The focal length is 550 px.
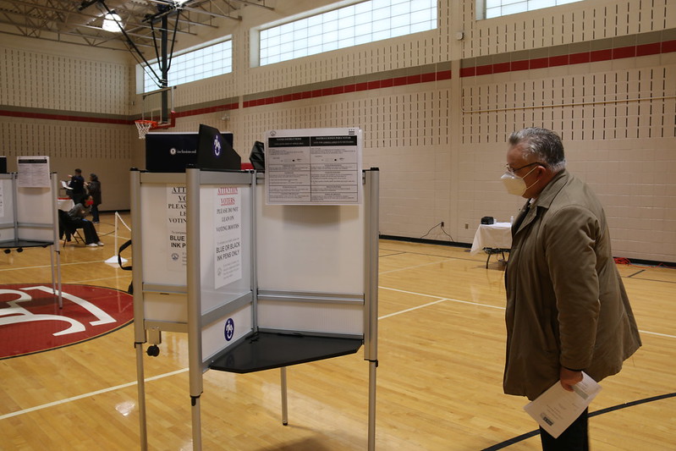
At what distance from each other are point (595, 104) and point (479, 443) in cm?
813

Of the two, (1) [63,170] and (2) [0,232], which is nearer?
(2) [0,232]

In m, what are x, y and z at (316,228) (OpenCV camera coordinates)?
(-0.10, 0.02, 2.51)

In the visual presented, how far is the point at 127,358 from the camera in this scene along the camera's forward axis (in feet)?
14.6

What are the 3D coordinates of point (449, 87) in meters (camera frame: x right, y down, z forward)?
(2.31, -2.85, 11.30)

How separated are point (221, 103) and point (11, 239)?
1131cm

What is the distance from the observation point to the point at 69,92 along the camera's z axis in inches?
758

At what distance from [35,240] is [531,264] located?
575 centimetres

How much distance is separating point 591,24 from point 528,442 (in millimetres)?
8507

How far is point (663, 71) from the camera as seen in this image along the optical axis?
8.75 meters

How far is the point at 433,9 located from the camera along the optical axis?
37.7 feet

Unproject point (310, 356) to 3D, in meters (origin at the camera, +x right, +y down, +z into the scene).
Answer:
(-0.12, 0.55, 2.31)

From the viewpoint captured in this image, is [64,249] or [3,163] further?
[64,249]

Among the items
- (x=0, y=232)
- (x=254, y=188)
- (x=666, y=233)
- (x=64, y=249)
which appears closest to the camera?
(x=254, y=188)

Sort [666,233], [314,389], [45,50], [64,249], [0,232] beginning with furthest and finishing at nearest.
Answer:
[45,50] → [64,249] → [666,233] → [0,232] → [314,389]

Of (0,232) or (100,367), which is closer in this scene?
(100,367)

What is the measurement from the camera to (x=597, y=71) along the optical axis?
30.7 feet

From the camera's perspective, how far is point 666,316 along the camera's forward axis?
5.74 metres

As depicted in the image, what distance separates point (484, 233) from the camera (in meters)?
8.53

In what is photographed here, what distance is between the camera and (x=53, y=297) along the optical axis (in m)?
6.66

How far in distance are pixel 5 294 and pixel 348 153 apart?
6291 millimetres

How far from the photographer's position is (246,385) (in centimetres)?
385

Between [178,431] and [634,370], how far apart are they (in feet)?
10.8
